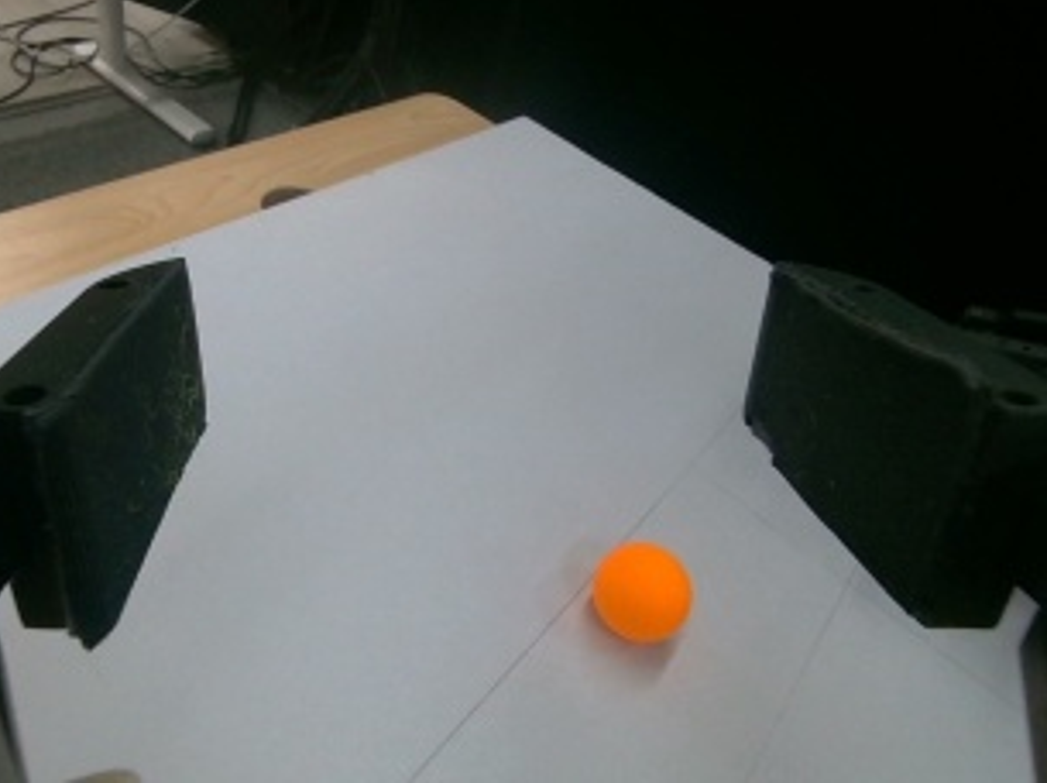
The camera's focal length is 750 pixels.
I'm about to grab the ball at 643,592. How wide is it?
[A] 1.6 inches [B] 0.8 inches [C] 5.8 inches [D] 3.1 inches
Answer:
A
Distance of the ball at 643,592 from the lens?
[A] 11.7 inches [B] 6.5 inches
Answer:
A
